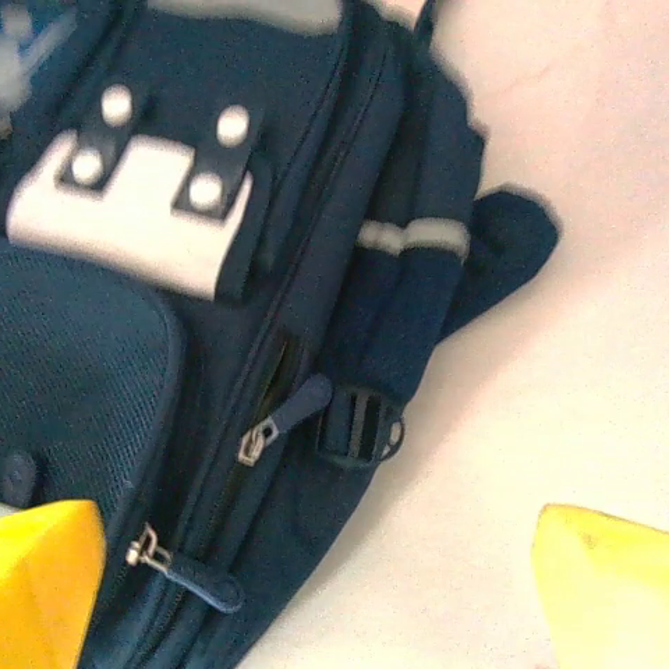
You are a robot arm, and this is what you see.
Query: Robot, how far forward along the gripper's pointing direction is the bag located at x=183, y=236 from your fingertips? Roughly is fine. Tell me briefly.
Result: Around 6 in forward.
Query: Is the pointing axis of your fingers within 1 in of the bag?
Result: No
